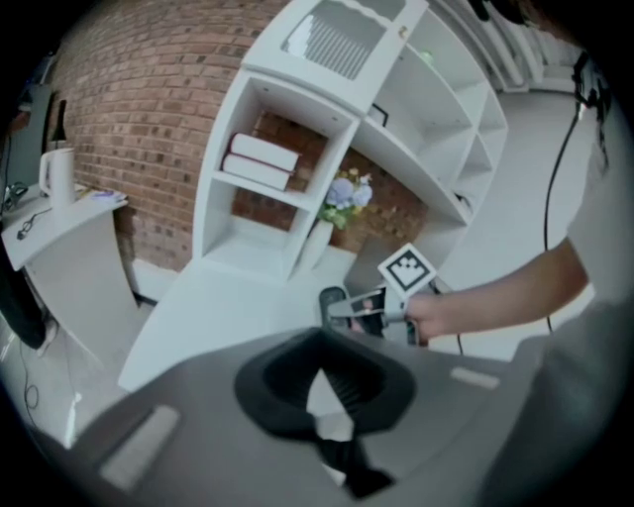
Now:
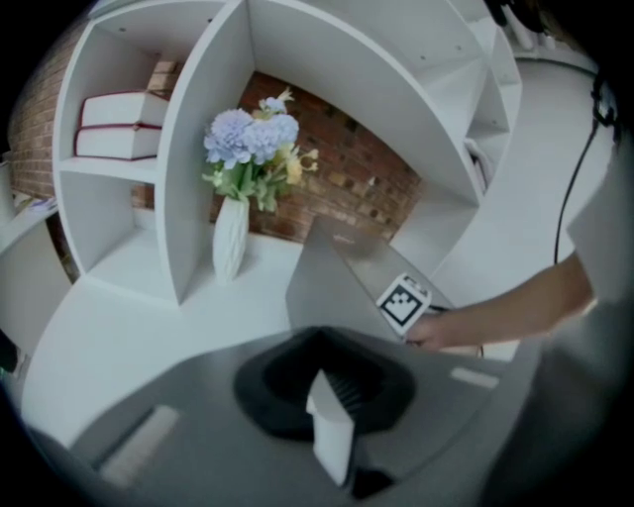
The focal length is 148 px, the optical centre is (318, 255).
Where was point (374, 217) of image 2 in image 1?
[395, 234]
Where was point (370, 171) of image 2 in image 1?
[394, 202]
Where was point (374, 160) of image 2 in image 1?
[396, 195]
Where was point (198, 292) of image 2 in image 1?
[294, 276]
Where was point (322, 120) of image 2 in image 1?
[365, 170]
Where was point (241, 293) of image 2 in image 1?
[318, 279]
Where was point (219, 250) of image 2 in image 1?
[312, 250]
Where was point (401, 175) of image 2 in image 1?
[414, 204]
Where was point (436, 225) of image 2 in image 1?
[438, 239]
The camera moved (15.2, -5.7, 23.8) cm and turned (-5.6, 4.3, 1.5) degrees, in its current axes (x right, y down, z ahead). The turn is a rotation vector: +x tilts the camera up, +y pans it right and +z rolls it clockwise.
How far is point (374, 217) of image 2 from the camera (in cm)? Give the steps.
In image 1: (395, 234)
Lens distortion: small
Without the rotation = (395, 234) rotated by (5.6, -4.3, -1.5) degrees = (382, 218)
Shift in x = 382 - 374 = 8 px, too small to triangulate
Estimated depth ~ 61.5 cm
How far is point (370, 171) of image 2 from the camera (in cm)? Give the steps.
In image 1: (394, 202)
Lens distortion: too large to triangulate
Estimated depth ~ 48.8 cm
